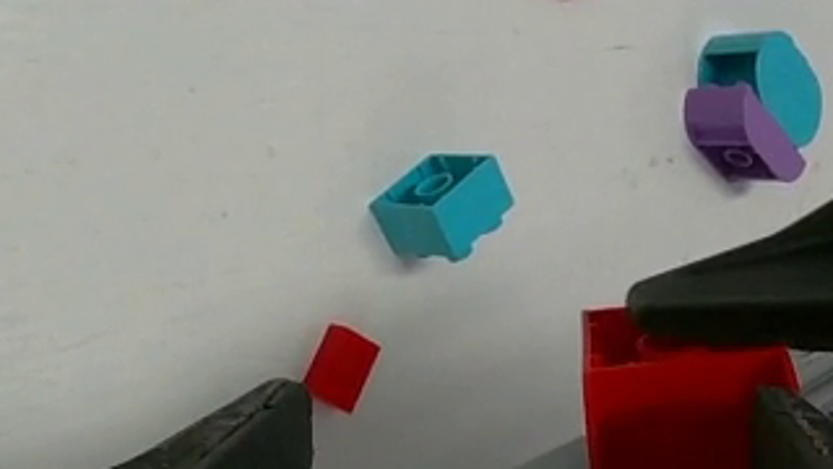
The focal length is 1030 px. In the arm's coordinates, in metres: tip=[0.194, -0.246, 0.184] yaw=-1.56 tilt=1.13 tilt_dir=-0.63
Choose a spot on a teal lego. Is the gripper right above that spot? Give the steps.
Teal lego: pixel (454, 199)
Spot straight below the gripper: (18, 321)
Gap right in the picture: about 0.117 m
Gap up in the picture: about 0.032 m
Picture right, in the arm's axes = (cos(yaw), sin(yaw)) = (cos(-1.56), sin(-1.56)) = (0.011, -1.000)
Picture up, in the arm's axes = (-sin(yaw), cos(yaw)) = (1.000, 0.011)
Move = gap right * picture right + gap up * picture up = 0.117 * (0.011, -1.000) + 0.032 * (1.000, 0.011) = (0.033, -0.117) m
New position = tip + move = (0.194, -0.246) + (0.033, -0.117) = (0.227, -0.363) m
Distance to move = sqrt(0.033^2 + (-0.117)^2) = 0.122 m
Lined up (within 0.02 m)? 0.122 >= 0.02, so no
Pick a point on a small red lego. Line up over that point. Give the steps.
Small red lego: pixel (342, 363)
Spot straight below the gripper: (18, 321)
Gap right in the picture: about 0.095 m
Gap up in the picture: about -0.020 m
Picture right, in the arm's axes = (cos(yaw), sin(yaw)) = (cos(-1.56), sin(-1.56)) = (0.011, -1.000)
Picture up, in the arm's axes = (-sin(yaw), cos(yaw)) = (1.000, 0.011)
Move = gap right * picture right + gap up * picture up = 0.095 * (0.011, -1.000) + (-0.020) * (1.000, 0.011) = (-0.019, -0.095) m
New position = tip + move = (0.194, -0.246) + (-0.019, -0.095) = (0.175, -0.341) m
Distance to move = sqrt((-0.019)^2 + (-0.095)^2) = 0.097 m
Already lined up (within 0.02 m)? 0.097 >= 0.02, so no
